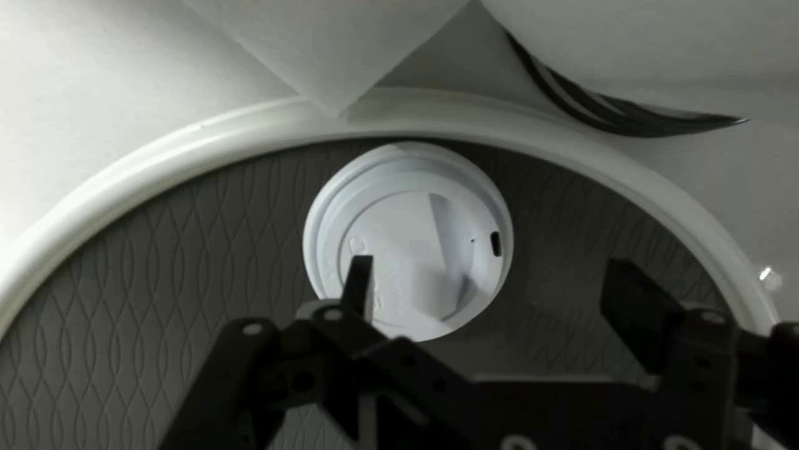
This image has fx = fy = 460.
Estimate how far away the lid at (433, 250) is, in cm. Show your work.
Actual size: about 8.6 cm
Edge pixels: (322, 189), (501, 288)
Size in the image = sqrt((501 - 322)^2 + (288 - 189)^2) = 205 px
Distance = focal length * actual size / size in the image = 460 * 8.6 / 205 = 19.3 cm
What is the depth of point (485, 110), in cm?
18.6
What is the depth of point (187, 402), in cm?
8.6
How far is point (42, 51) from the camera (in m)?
0.18
